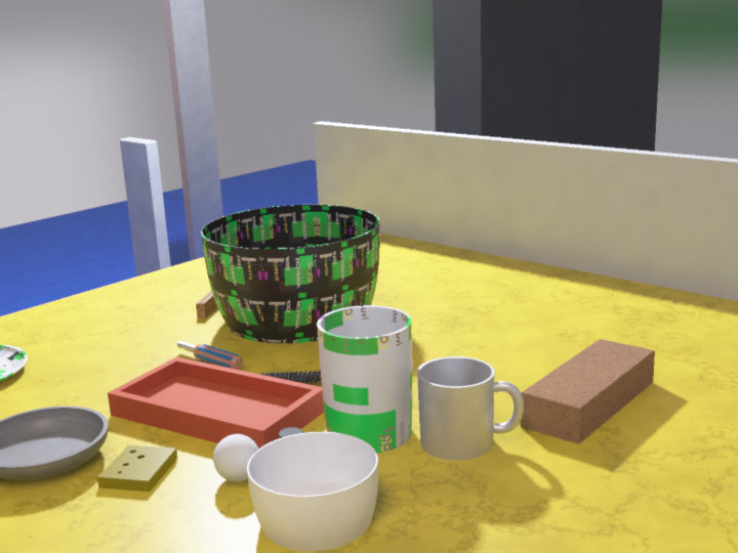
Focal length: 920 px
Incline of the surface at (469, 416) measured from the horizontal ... 89°
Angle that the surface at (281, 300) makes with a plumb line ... 8°
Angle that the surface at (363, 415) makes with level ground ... 88°
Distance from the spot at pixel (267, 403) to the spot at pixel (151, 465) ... 16.0 centimetres
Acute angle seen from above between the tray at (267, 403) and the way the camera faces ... 59°
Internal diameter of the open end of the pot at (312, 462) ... 10.6 centimetres
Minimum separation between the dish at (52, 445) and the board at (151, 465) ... 2.0 centimetres
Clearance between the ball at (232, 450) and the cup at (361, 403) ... 8.1 centimetres
